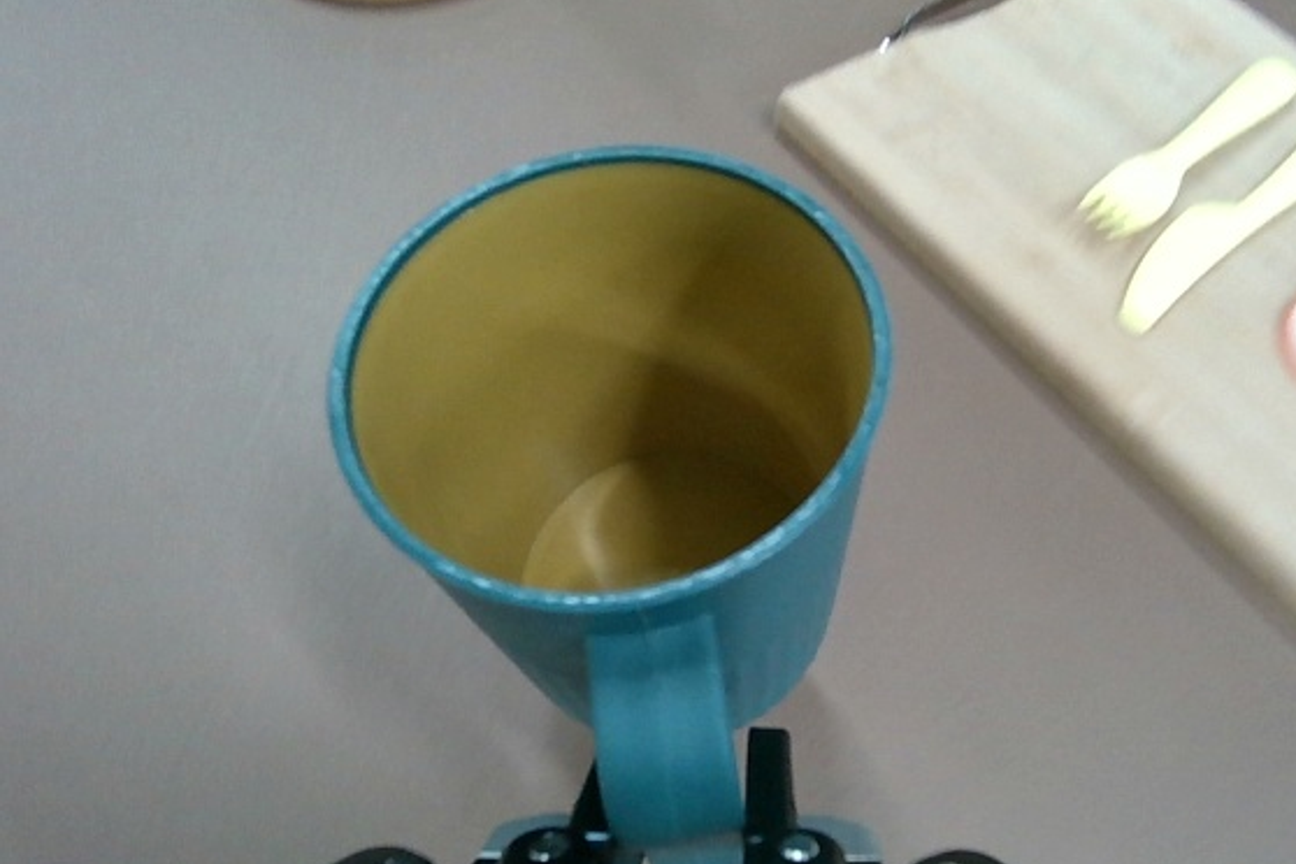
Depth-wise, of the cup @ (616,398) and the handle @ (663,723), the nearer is the handle.
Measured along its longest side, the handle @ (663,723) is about 1.2 inches.
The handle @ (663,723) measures 0.7 inches across.
